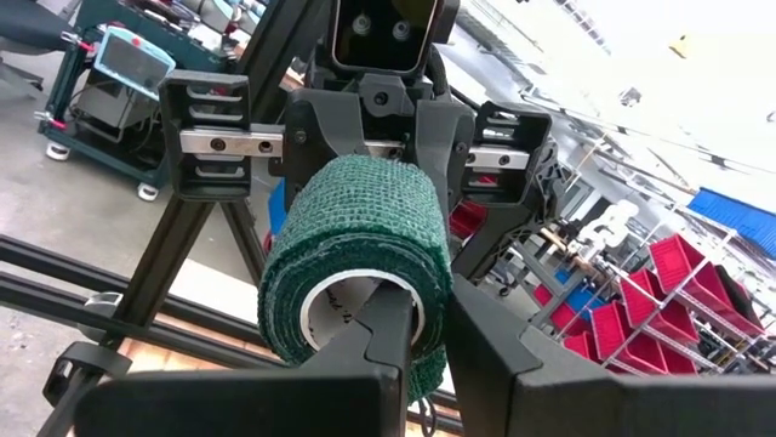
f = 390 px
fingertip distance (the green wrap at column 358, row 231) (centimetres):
3.6
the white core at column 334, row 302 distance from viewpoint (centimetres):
9.0
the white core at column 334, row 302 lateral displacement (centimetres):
2.3 to the left
